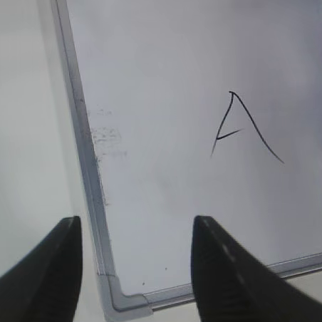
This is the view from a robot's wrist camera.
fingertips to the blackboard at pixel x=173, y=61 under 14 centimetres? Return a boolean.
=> False
